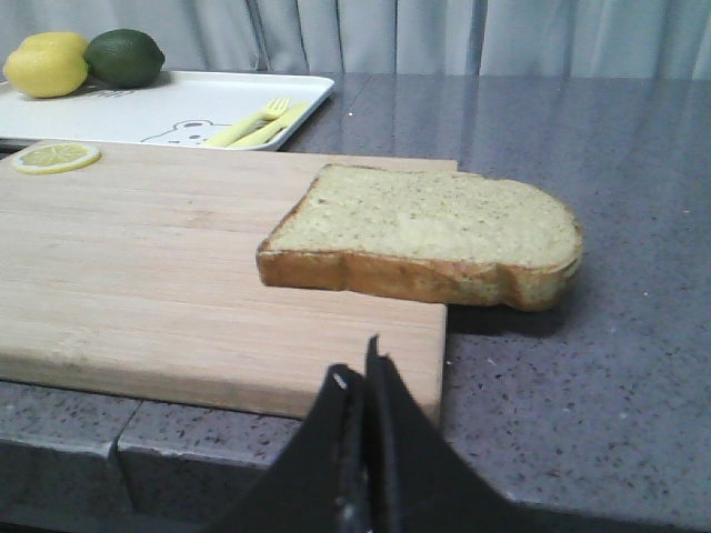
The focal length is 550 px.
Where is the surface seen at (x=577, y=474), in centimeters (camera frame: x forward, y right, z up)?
(18.1, 7.4, -7.2)

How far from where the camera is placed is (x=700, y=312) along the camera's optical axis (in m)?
0.258

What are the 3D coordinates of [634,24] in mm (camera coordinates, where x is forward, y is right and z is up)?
(649, 333, 269)

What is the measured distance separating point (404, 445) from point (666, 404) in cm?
17.0

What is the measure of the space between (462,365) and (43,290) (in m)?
0.191

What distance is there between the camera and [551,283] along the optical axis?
23.0 cm

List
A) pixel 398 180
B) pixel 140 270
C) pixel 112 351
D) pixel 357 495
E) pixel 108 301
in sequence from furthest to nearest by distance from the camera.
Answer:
pixel 398 180 → pixel 140 270 → pixel 108 301 → pixel 112 351 → pixel 357 495

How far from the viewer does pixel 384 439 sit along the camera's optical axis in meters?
0.083

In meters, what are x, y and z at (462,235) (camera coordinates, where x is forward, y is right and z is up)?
(0.253, 0.051, 0.008)

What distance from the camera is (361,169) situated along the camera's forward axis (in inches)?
13.08

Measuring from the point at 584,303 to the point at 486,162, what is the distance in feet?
0.648

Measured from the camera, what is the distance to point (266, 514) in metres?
0.065

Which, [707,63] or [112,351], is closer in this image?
[112,351]

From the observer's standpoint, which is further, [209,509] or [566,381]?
[566,381]

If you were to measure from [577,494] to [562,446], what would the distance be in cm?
1.9

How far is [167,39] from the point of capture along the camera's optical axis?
768 millimetres

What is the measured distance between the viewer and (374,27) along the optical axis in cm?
70.5

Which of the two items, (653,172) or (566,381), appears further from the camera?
(653,172)

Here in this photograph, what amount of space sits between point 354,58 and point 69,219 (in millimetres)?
508

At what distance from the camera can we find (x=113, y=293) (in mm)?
249

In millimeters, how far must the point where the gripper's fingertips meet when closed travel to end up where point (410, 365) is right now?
89

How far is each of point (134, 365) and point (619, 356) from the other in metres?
0.195

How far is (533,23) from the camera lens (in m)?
0.669

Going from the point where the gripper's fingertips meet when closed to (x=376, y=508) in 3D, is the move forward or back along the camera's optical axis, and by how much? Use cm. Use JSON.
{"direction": "back", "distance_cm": 2.3}

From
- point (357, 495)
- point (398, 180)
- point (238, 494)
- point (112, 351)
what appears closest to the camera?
point (357, 495)

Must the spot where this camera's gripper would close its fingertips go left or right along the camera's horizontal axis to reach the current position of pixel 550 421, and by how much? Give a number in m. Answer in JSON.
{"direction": "right", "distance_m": 0.069}

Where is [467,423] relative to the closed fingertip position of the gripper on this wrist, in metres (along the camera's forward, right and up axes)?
(0.083, 0.039, -0.030)
